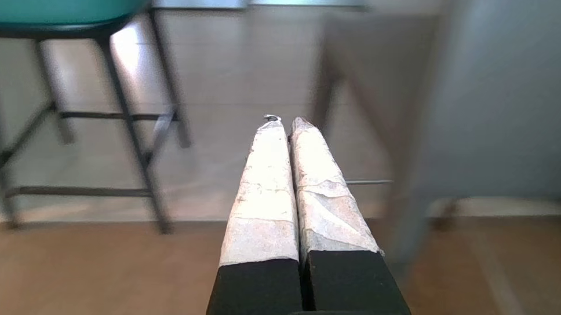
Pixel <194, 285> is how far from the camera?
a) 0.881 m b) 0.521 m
a
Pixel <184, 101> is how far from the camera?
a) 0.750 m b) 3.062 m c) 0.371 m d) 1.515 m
d
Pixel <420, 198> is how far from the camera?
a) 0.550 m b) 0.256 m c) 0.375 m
c
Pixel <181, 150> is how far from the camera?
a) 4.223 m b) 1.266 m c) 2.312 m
b
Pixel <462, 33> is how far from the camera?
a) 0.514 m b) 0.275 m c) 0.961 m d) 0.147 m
b
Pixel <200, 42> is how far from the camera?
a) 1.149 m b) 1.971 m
b
